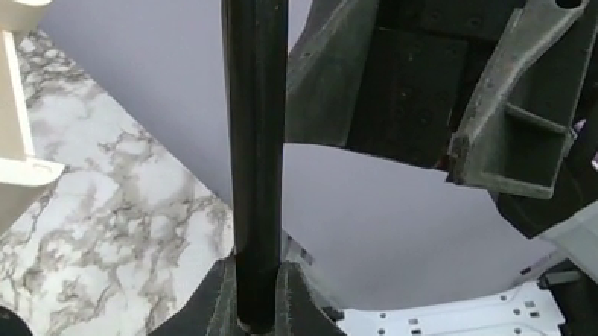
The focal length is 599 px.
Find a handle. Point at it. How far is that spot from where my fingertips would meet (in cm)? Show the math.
Where the fingertips would meet: at (259, 274), depth ≈ 14.9 cm
Handle: at (251, 101), depth ≈ 12.9 cm
Ahead = object depth - fingertip depth = 12.9 - 14.9 = -2.0 cm
Right of the fingertips ≈ -0.1 cm
Down from the fingertips ≈ -4.0 cm
Total distance = sqrt(ahead^2 + right^2 + down^2) = sqrt((-2.0)^2 + (-0.1)^2 + (-4.0)^2) = 4.5 cm
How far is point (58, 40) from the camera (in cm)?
75.3
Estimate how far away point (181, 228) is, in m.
0.70
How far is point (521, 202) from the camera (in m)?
0.35
